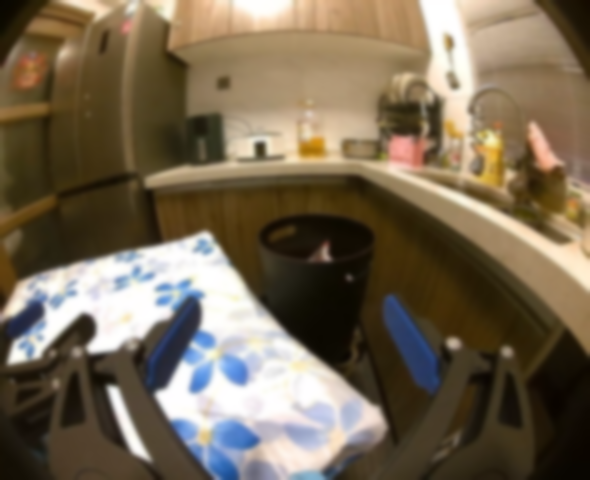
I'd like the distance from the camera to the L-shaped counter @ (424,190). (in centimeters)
Close to 41.2cm.

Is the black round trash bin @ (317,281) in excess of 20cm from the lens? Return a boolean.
true

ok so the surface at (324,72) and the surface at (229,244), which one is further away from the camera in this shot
The surface at (324,72).

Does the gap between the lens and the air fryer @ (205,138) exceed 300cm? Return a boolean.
false

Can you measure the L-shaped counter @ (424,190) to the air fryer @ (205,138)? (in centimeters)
It's about 113.3cm.

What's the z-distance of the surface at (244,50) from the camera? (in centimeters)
About 102.3cm.

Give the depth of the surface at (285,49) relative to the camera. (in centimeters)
Maybe 106.2cm.

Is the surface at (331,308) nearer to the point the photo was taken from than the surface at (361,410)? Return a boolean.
false

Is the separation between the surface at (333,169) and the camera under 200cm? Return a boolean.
true

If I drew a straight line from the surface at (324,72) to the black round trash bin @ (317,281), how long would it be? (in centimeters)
Around 143.3cm, point to point.

